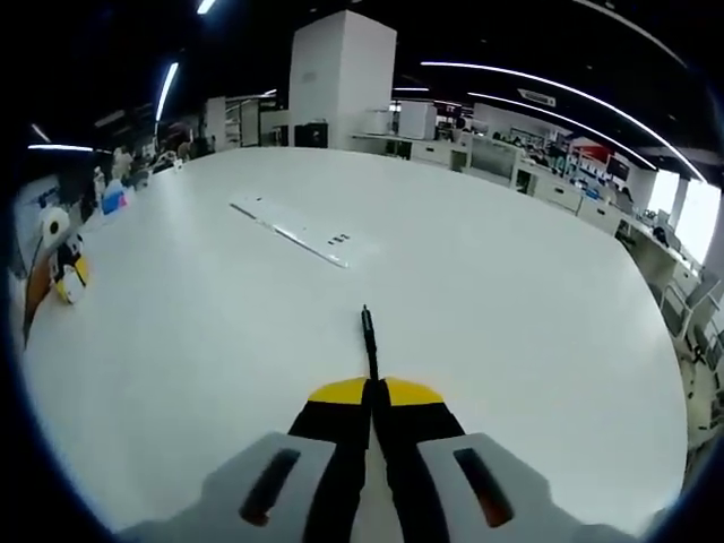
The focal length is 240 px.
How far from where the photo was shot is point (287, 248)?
0.780 feet

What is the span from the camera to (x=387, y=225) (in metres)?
0.29

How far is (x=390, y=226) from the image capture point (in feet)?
0.95

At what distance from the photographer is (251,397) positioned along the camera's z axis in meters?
0.11

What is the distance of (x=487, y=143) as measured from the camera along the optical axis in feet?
5.10

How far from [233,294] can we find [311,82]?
335.2 cm

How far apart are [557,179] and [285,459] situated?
2454 millimetres

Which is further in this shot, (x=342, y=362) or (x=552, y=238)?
(x=552, y=238)

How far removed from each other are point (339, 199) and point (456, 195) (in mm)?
233

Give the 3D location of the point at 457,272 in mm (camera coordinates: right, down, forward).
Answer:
(78, -3, 220)

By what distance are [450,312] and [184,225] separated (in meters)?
0.39

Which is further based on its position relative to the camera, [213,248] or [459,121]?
[459,121]

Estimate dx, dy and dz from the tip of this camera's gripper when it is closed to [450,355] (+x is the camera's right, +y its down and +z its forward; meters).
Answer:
(0.036, -0.004, 0.014)

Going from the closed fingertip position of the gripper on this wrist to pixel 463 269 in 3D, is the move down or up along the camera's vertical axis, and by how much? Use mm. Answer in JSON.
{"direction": "up", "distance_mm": 61}

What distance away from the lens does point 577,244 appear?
322 mm

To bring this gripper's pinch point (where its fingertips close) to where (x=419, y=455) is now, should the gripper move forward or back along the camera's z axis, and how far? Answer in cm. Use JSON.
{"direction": "back", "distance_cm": 7.6}

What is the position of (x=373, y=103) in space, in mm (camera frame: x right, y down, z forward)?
(-27, -2302, 2599)

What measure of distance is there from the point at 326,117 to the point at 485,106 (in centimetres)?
428.3

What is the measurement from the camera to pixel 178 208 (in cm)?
35.0

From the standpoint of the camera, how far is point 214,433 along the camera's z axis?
0.272 feet

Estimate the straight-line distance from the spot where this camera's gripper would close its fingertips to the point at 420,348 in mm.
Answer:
26

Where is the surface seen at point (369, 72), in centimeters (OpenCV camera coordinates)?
(-8.6, -263.8, 227.9)

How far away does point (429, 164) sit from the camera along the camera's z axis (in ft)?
6.47

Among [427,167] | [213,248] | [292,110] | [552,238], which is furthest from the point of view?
[292,110]

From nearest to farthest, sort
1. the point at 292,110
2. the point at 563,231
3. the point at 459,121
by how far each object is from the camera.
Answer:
the point at 563,231 < the point at 292,110 < the point at 459,121

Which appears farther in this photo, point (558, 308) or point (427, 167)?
point (427, 167)

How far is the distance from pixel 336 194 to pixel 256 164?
477mm
